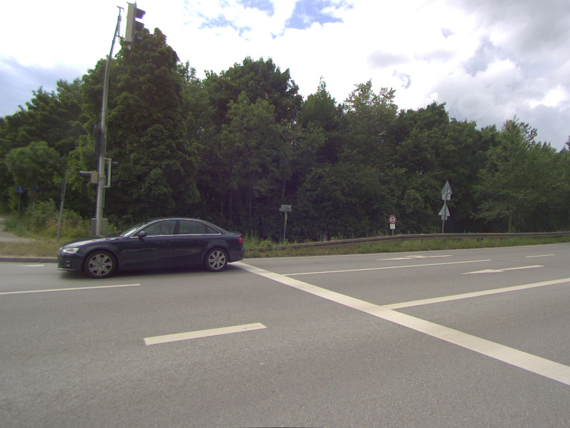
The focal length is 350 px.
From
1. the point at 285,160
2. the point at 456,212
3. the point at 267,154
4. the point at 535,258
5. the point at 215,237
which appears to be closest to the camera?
the point at 215,237

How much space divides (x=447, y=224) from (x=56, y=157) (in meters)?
35.6

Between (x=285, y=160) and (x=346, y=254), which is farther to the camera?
(x=285, y=160)

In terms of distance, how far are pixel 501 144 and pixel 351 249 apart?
27.8m

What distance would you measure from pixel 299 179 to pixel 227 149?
8214mm

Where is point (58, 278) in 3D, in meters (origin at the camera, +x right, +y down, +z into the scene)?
(-4.78, 1.30, 7.35)

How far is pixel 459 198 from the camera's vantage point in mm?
37142

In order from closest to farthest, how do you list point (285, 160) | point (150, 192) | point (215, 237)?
1. point (215, 237)
2. point (150, 192)
3. point (285, 160)

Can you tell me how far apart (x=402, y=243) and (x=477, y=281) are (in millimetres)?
10182

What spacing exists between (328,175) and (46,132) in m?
25.0

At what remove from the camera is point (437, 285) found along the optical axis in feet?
25.3

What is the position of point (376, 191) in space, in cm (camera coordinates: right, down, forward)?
(808, -188, 3107)

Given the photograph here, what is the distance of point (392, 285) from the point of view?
25.4 ft

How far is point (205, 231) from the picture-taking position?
10.3 metres

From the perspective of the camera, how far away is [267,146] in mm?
26468

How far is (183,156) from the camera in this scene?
19016mm

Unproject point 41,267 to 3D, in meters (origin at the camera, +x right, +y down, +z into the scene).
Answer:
(-6.04, 1.27, 8.63)

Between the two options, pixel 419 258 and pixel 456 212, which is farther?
pixel 456 212

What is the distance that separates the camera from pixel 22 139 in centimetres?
2695

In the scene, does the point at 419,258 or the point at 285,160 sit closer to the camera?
the point at 419,258

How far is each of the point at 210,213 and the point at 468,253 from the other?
18162mm

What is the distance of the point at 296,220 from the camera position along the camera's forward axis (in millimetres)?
28286

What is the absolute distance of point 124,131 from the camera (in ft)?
59.1
